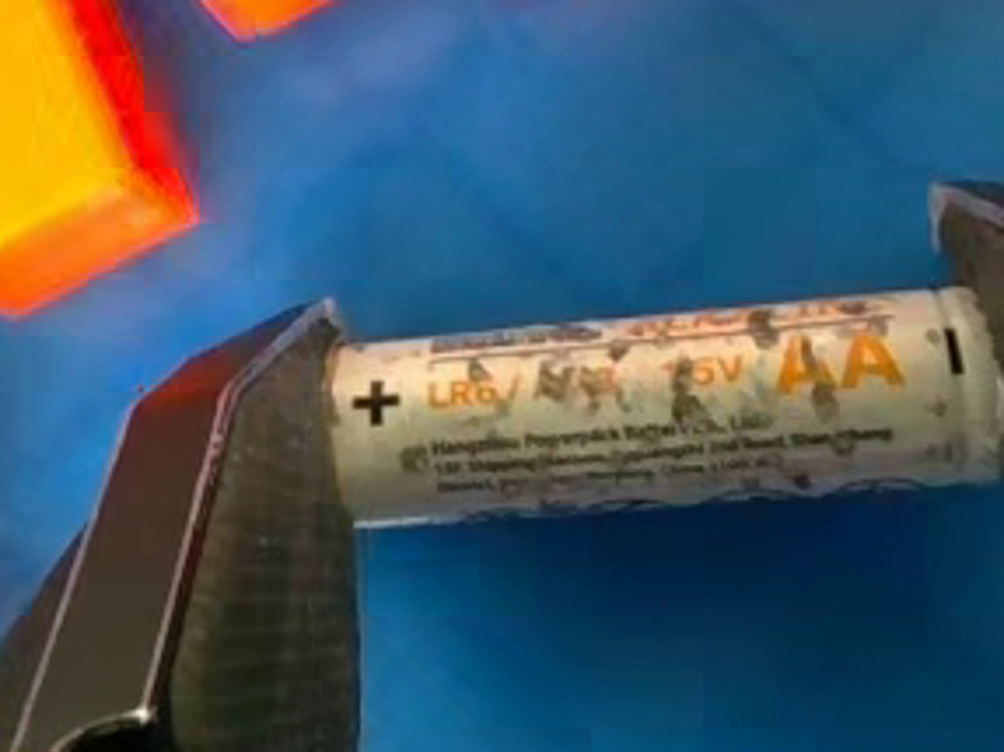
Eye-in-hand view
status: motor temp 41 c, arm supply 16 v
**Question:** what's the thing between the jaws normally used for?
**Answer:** powering small electronic devices

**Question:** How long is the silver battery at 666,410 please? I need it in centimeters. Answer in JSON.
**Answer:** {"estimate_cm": 4.5}

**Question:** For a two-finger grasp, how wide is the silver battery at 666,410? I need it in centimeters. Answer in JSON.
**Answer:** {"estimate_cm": 1.3}

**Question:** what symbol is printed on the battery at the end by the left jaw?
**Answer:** a black plus sign

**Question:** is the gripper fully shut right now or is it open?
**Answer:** it's open, with its jaws apart on either side of the battery.

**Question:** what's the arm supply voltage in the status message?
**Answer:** 16 v

